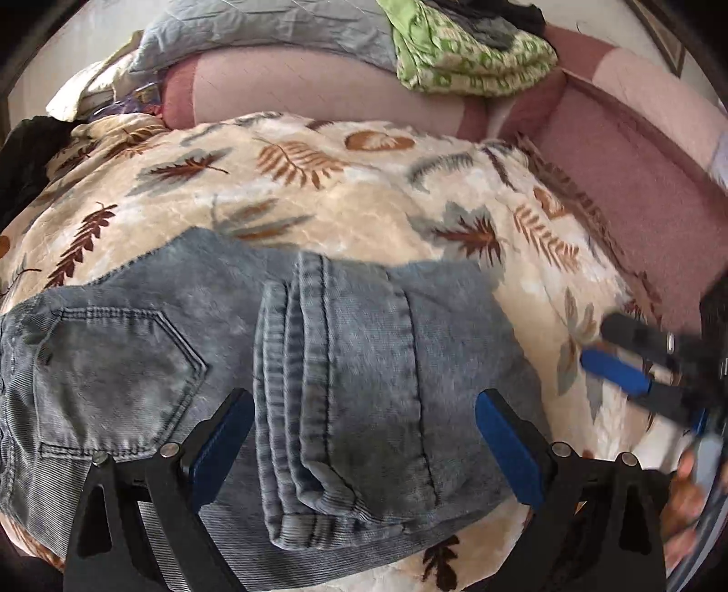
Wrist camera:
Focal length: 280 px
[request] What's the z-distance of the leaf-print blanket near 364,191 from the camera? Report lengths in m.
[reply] Estimated at 0.27 m.
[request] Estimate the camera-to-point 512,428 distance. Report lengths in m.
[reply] Roughly 0.08 m from the viewpoint.
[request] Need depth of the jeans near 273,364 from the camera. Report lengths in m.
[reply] Depth: 0.15 m.
